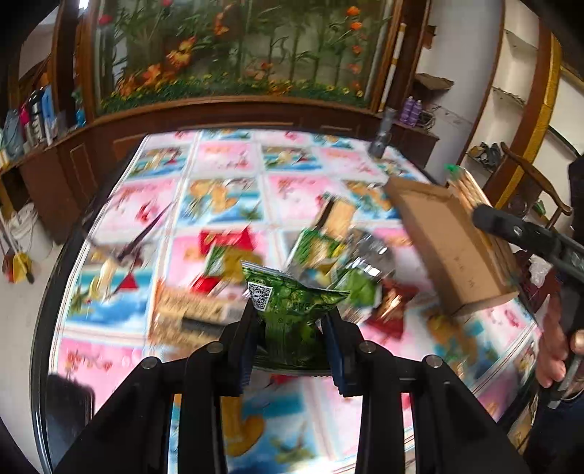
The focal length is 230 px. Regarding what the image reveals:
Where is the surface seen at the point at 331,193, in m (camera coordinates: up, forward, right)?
(0.095, 0.396, 0.072)

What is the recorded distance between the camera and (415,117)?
1226 millimetres

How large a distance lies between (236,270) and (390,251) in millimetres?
200

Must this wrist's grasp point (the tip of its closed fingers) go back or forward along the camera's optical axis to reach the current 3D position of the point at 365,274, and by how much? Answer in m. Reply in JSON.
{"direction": "forward", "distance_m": 0.115}

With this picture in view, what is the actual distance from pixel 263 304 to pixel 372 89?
164.1 cm

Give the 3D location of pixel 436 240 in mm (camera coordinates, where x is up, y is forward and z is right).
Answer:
(10, 354, 269)

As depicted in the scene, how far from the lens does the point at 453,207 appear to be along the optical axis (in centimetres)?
44.2

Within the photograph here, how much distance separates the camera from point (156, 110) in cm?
86.9

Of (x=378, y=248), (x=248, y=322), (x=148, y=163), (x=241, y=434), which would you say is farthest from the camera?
(x=148, y=163)

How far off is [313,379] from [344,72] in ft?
5.223

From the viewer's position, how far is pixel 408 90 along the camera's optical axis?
3.834ft

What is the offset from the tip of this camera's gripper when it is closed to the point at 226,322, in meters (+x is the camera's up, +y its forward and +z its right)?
(-0.033, 0.051, -0.057)

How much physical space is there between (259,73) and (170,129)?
595mm

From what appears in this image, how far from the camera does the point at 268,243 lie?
0.289 metres

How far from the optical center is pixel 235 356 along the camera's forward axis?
7.2cm

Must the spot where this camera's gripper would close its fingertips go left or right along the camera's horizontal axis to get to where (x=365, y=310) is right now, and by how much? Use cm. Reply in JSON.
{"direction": "right", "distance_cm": 7.9}

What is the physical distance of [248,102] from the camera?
3.402 feet

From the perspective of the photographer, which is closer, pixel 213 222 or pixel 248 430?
pixel 248 430

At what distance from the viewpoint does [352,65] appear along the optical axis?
1.076 meters

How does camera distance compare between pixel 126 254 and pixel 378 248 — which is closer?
pixel 126 254

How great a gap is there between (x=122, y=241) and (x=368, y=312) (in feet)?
1.084

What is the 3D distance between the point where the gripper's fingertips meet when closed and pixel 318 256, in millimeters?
131

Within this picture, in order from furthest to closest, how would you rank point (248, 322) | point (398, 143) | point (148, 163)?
point (398, 143) > point (148, 163) > point (248, 322)

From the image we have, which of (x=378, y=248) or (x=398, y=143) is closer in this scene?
(x=378, y=248)

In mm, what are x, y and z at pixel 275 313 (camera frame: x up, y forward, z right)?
(-31, 100, -7)

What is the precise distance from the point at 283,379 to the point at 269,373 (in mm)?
14

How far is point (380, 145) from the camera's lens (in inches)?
21.65
